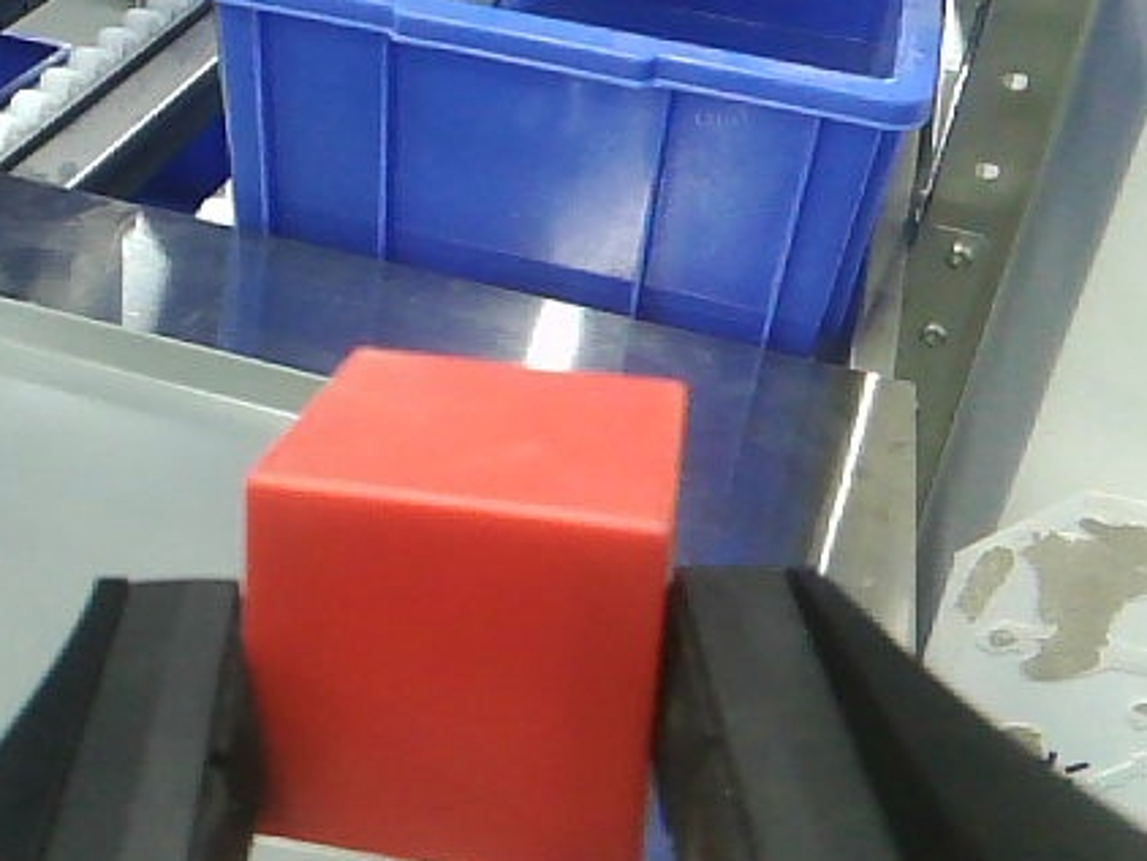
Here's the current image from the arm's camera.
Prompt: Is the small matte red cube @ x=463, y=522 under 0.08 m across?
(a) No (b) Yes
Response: b

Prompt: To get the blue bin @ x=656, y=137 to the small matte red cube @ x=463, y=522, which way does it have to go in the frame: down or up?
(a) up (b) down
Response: b

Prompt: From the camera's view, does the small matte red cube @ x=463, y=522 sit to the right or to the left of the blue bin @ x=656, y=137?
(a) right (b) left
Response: b

